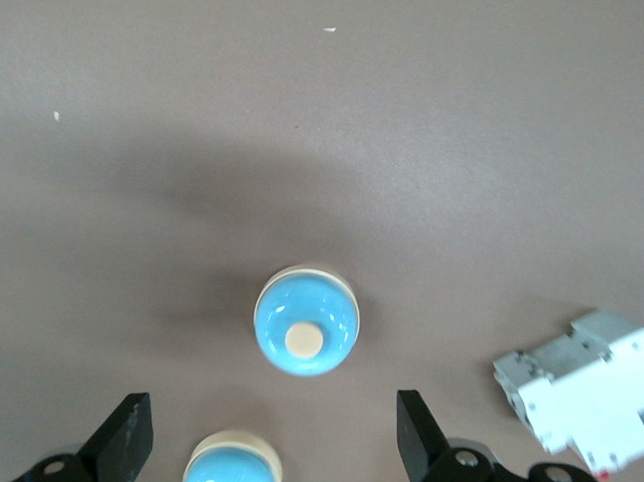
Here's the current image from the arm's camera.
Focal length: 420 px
Operator check: the white breaker left or right of TCP?

right

How far in front of the tool tip does the white breaker sit along the gripper's axis, ignoring sideways offset, in mm? No need to be exact.

49

